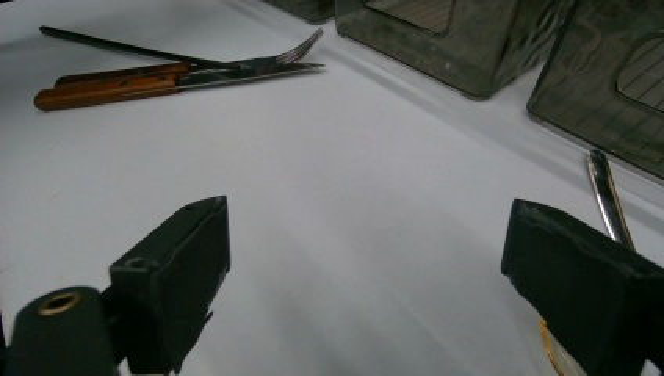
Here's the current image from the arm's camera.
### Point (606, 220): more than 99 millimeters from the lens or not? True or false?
True.

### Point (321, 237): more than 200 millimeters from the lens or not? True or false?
False.

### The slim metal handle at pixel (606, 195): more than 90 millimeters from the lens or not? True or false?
True.

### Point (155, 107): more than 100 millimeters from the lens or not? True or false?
True.

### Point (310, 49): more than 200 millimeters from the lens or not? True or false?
True.

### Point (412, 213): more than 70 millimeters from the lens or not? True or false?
True.

